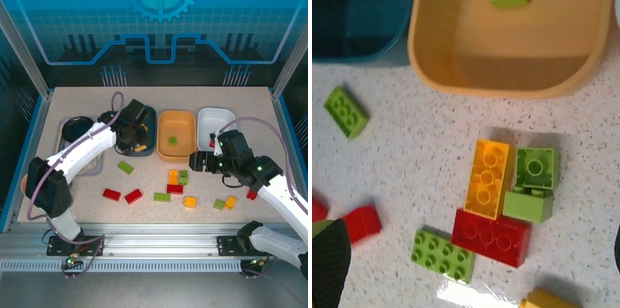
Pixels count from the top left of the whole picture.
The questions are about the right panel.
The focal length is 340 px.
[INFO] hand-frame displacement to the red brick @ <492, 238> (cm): right by 1.1, down by 14.7, forward by 13.7
